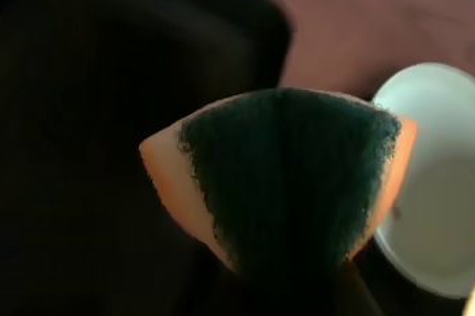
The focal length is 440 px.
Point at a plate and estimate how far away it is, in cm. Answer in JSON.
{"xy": [459, 217], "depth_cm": 37.3}
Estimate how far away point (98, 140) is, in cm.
26.8
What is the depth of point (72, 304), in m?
0.228
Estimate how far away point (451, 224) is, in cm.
36.8
